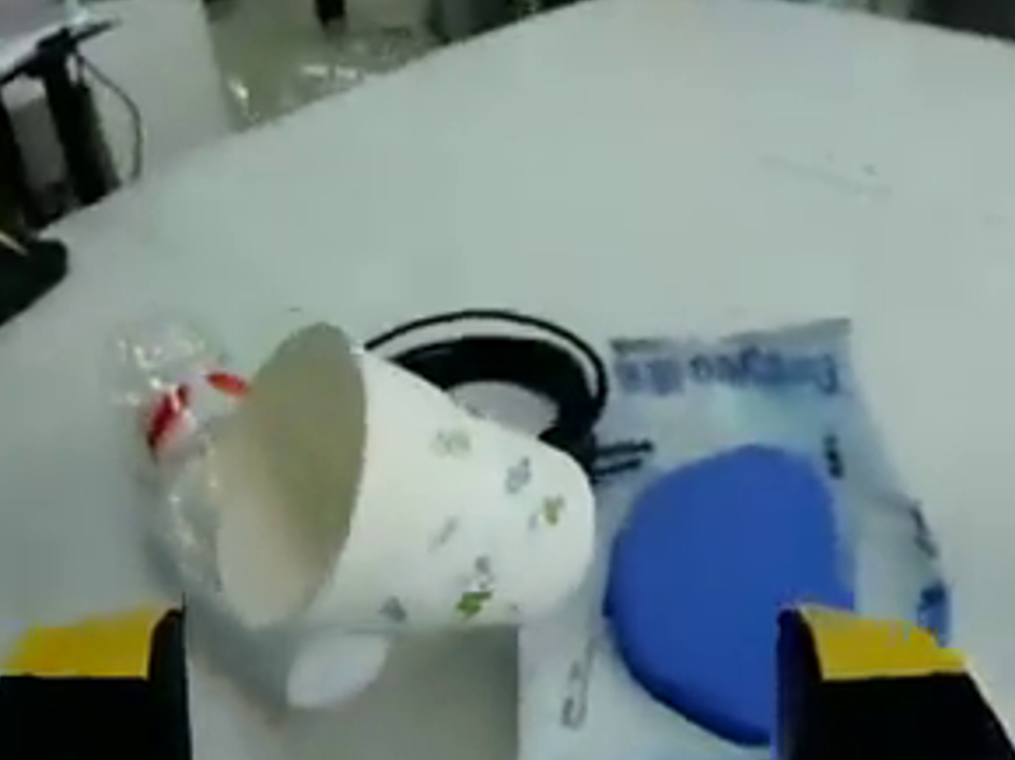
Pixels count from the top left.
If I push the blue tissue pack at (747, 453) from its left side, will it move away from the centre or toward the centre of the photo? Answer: Away from the centre.
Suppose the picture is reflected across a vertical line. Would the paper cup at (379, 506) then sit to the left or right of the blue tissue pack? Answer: Right.
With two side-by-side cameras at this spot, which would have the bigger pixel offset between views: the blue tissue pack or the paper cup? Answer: The paper cup.
